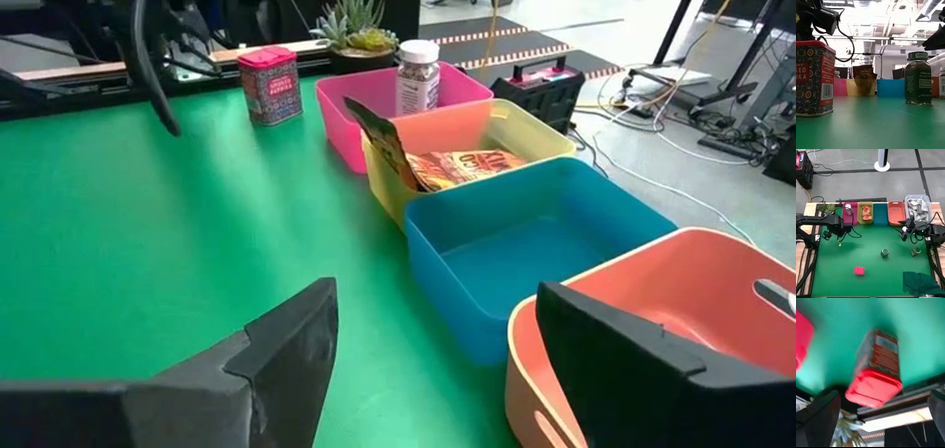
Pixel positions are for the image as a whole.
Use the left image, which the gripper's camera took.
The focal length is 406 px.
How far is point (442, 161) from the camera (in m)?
0.412
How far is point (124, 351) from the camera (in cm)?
28.2
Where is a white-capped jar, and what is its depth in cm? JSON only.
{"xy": [419, 77], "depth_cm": 46.4}
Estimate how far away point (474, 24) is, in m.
3.667
